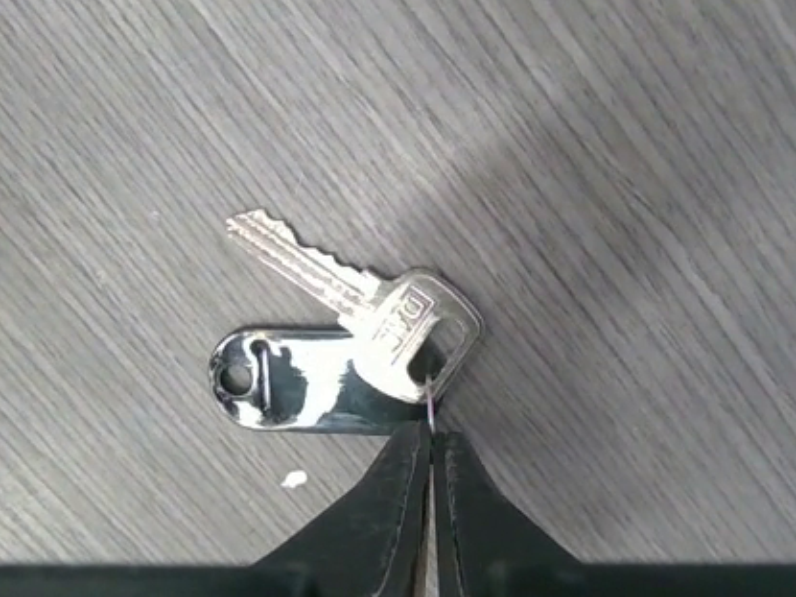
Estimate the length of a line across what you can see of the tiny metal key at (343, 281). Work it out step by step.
Actual size ~ 5.0 cm
Endpoints: (254, 209), (456, 371)
Size in the image = sqrt((456 - 254)**2 + (371 - 209)**2) = 259 px
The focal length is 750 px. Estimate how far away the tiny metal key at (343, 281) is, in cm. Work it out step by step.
Depth = focal length * actual size / size in the image = 750 * 5.0 / 259 = 14.5 cm
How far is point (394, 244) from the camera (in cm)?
14.4
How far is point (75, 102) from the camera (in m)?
0.14
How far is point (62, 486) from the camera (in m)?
0.17
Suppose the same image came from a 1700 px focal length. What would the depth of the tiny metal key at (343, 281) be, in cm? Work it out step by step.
Depth = focal length * actual size / size in the image = 1700 * 5.0 / 259 = 32.8 cm
